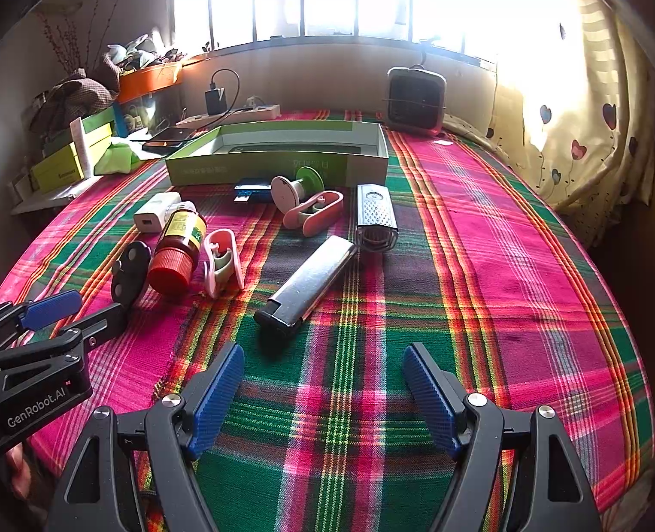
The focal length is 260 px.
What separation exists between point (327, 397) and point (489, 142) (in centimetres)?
61.1

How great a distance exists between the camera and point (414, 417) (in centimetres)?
9.7

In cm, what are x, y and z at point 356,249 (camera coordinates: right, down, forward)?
(1.9, -1.1, 17.1)

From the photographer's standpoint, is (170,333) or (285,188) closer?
(170,333)

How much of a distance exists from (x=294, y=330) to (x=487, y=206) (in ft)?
0.779

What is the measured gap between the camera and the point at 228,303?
14.2 centimetres

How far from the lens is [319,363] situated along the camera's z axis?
0.386ft

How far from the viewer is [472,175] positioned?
30.2cm

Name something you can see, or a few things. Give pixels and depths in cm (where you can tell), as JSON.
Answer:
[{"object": "small heater", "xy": [416, 101], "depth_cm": 39.5}, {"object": "heart-print curtain", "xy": [581, 120]}, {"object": "plaid tablecloth", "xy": [517, 270], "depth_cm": 16.7}]

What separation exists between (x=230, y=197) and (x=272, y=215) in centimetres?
5.8

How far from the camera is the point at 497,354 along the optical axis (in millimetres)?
117

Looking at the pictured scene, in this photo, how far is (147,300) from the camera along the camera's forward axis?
0.141 meters

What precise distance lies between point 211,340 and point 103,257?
0.159m

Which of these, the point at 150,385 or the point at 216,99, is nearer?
the point at 150,385

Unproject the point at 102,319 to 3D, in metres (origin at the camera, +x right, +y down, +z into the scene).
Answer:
(-0.125, 0.028, 0.105)

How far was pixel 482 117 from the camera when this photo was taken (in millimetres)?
524

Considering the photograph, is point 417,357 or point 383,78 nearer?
point 417,357

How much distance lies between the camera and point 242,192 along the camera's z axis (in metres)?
0.217
